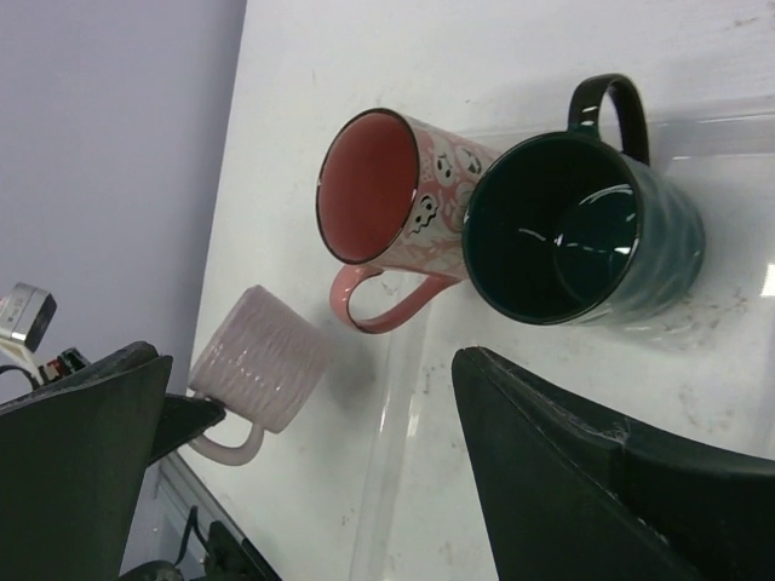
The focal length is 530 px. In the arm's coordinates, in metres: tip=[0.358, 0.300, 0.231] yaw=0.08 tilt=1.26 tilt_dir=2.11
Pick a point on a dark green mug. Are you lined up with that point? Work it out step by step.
Dark green mug: pixel (584, 230)
Where the gripper would land if it went straight down: (647, 361)
Offset right in the image ≈ -0.024 m
Offset up in the image ≈ 0.075 m
Image right, in the arm's axes = (cos(yaw), sin(yaw)) = (cos(0.08), sin(0.08)) = (0.997, 0.080)
Image up, in the arm's axes = (-sin(yaw), cos(yaw)) = (-0.080, 0.997)
Move = offset right × image right + offset up × image up = -0.024 × (0.997, 0.080) + 0.075 × (-0.080, 0.997) = (-0.030, 0.073) m
New position = tip + move = (0.358, 0.300) + (-0.030, 0.073) = (0.328, 0.373) m
Distance to move = √((-0.030)² + 0.073²) = 0.079 m
Lined up (within 0.02 m)? 0.079 ≥ 0.02, so no
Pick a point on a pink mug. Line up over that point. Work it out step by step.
Pink mug: pixel (426, 174)
Where the gripper would land if it went straight down: (647, 361)
Offset right in the image ≈ -0.049 m
Offset up in the image ≈ 0.092 m
Image right, in the arm's axes = (cos(yaw), sin(yaw)) = (cos(0.08), sin(0.08)) = (0.997, 0.080)
Image up, in the arm's axes = (-sin(yaw), cos(yaw)) = (-0.080, 0.997)
Move = offset right × image right + offset up × image up = -0.049 × (0.997, 0.080) + 0.092 × (-0.080, 0.997) = (-0.056, 0.088) m
New position = tip + move = (0.358, 0.300) + (-0.056, 0.088) = (0.302, 0.388) m
Distance to move = √((-0.056)² + 0.088²) = 0.104 m
Lined up before moving (within 0.02 m)? 0.104 ≥ 0.02, so no
